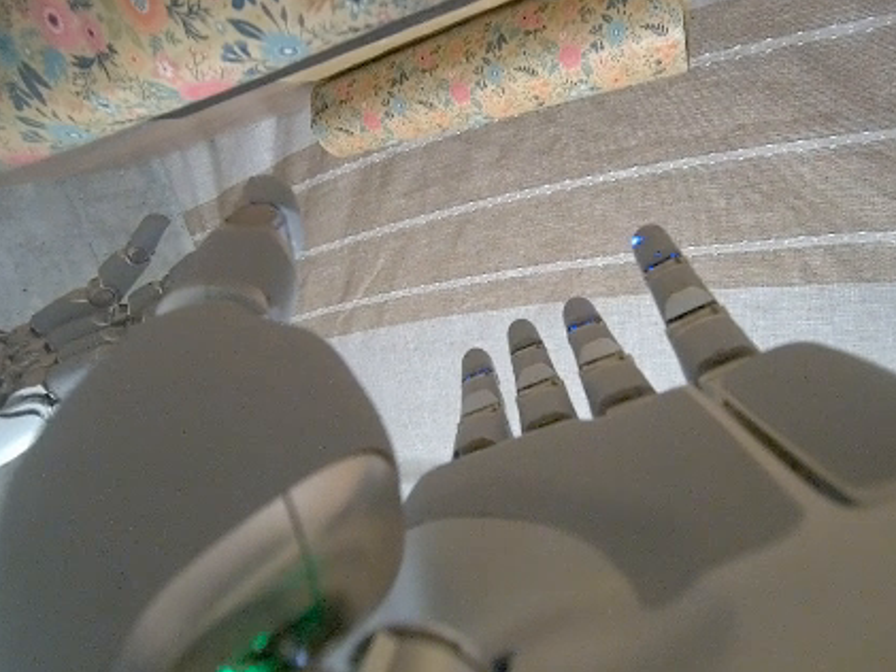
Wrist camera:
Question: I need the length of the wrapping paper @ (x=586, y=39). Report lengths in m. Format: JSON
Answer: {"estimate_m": 0.428}

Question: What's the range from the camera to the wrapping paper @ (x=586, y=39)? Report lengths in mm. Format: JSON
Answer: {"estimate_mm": 449}

